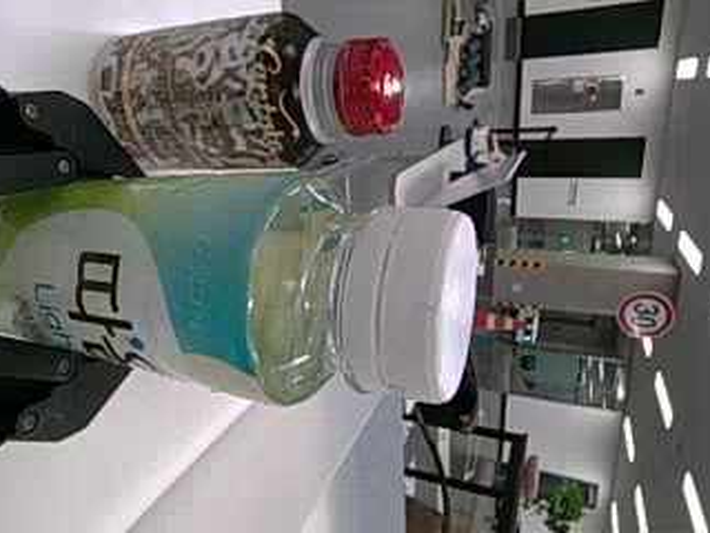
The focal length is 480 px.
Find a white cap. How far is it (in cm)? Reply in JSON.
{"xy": [411, 280], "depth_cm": 9.4}
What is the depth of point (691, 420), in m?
5.724
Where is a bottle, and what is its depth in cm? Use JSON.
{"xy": [231, 94], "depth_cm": 18.8}
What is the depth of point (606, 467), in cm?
996.9
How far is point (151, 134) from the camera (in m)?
0.213
